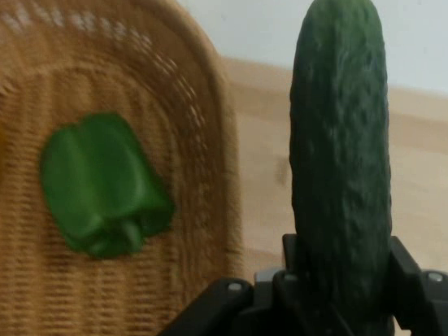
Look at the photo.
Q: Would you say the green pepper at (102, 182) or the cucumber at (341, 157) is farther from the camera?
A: The green pepper is further.
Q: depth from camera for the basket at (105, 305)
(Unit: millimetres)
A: Maybe 322 mm.
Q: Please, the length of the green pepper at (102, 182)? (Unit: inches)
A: Roughly 3.5 in at its longest.
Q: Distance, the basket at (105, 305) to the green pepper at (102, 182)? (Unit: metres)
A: Around 0.087 m.
